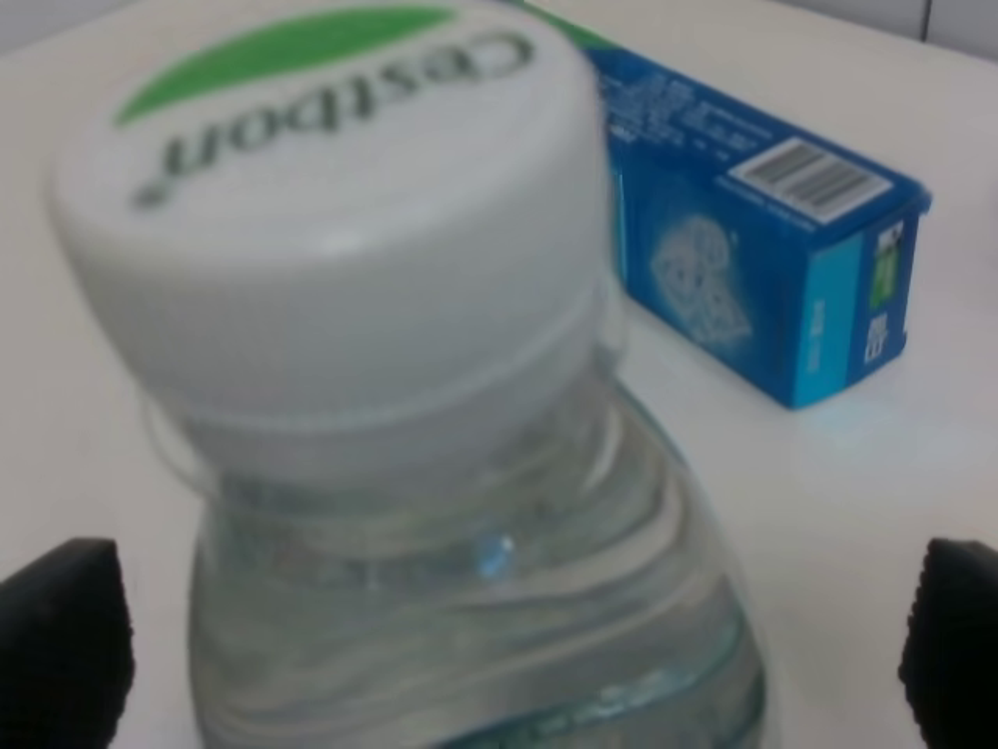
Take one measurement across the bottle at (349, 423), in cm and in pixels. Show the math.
Physical size ≈ 13.5 cm
Edges: (180, 473), (614, 347)
Size in the image = √((614 − 180)² + (473 − 347)²) = 452 px
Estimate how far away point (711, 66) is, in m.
0.43
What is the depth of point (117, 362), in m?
0.32
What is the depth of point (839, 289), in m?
0.24
